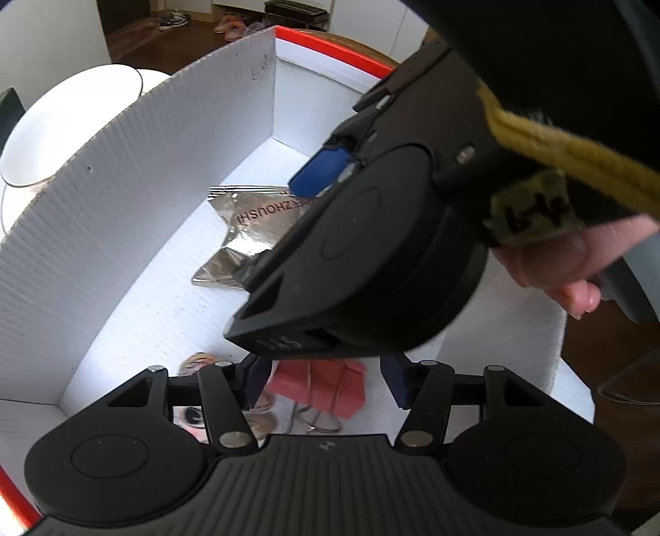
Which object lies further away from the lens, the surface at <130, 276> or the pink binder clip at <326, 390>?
the surface at <130, 276>
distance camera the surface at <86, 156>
9.6cm
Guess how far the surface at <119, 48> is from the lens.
143.6cm
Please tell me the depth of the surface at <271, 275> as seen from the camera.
8.6cm
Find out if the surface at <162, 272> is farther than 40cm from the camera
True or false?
false
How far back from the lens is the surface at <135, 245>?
16.2cm
